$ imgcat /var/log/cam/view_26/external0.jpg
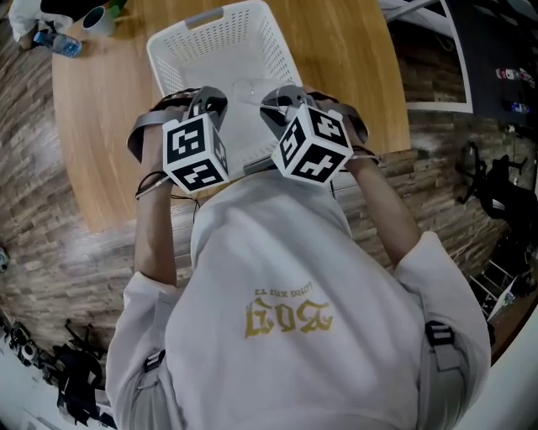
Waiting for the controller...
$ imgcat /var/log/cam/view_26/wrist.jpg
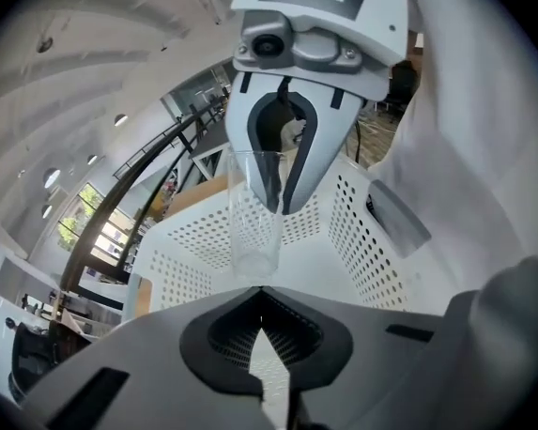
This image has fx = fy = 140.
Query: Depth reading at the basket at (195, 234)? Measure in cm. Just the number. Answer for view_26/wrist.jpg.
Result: 25.1
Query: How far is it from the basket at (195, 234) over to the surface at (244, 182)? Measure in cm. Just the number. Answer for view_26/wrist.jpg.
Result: 19.1
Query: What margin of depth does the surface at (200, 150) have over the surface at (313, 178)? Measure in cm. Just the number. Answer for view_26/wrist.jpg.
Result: 110.0
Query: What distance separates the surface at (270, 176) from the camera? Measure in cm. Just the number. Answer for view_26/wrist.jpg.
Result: 11.4
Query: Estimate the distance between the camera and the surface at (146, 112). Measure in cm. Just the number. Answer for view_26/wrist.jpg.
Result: 360.7
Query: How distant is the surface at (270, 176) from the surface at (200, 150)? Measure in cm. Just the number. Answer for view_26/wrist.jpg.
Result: 140.0
